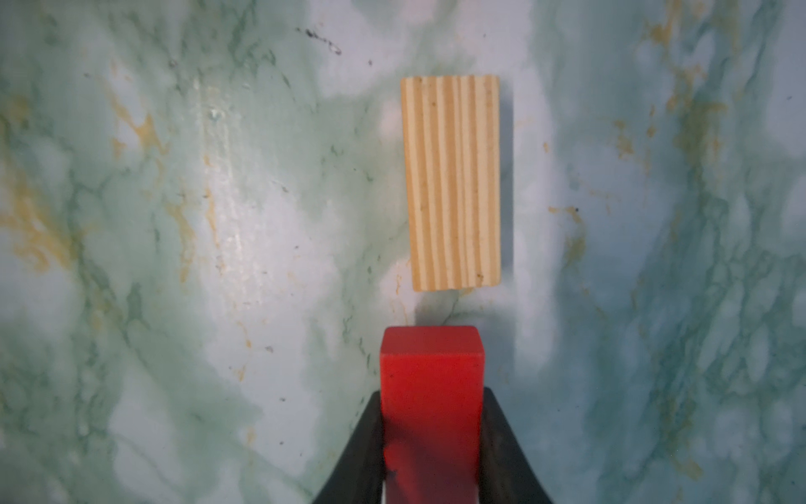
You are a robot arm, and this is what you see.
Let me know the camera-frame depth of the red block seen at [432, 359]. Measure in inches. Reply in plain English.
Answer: Estimated at 3.1 inches.
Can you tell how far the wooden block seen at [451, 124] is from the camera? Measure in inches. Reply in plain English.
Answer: Roughly 3.3 inches from the viewpoint.
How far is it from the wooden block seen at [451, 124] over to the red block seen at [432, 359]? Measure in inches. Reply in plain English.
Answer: Estimated: 2.5 inches.
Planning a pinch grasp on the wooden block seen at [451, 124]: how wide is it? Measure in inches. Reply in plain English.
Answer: I'd put it at 1.1 inches.
